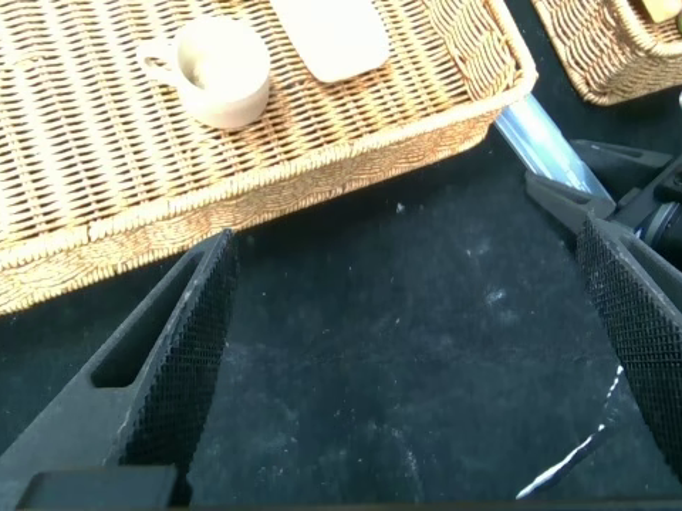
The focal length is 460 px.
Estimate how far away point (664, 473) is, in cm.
30.8
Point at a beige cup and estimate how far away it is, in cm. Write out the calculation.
Pixel: (210, 63)
Edge pixels: (181, 100), (251, 27)
Size in the image = √((251 − 181)² + (100 − 27)²) = 101 px
Actual size ≈ 5.9 cm
Distance from the camera = focal length × actual size / size in the image = 460 × 5.9 / 101 = 26.9 cm
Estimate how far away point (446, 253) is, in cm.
31.4
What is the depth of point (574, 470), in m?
0.294
